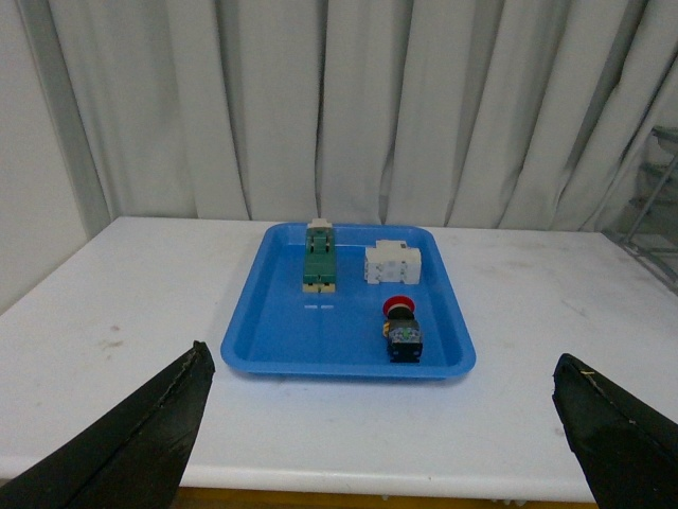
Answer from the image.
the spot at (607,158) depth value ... 65.6 centimetres
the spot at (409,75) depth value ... 59.8 centimetres
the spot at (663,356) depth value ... 48.7 centimetres
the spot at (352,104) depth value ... 62.1 centimetres
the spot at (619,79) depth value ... 60.7 centimetres
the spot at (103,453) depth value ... 6.6 centimetres
